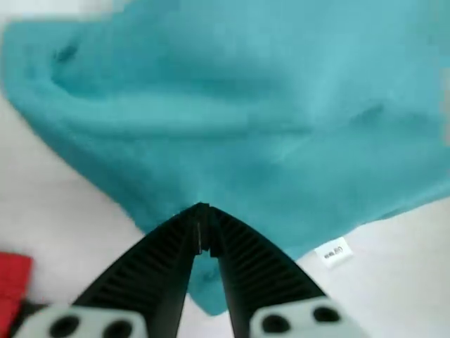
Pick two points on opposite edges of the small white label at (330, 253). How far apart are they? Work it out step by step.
True span ~ 1.6 cm
Edges: (320, 260), (347, 243)
Span in the image = sqrt((347 - 320)**2 + (260 - 243)**2) = 32 px
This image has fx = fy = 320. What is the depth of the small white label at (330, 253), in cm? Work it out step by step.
Distance = focal length * true span / span in the image = 320 * 1.6 / 32 = 16.0 cm
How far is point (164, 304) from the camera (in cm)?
8.2
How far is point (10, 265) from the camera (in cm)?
15.0
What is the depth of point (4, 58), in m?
0.119
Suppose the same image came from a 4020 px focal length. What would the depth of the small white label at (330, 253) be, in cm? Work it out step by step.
Distance = focal length * true span / span in the image = 4020 * 1.6 / 32 = 201.0 cm
